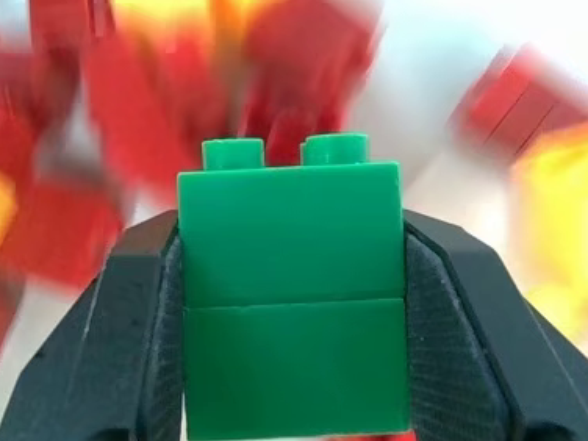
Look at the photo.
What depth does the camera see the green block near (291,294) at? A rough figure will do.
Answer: 3in
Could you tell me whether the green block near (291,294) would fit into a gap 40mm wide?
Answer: Yes
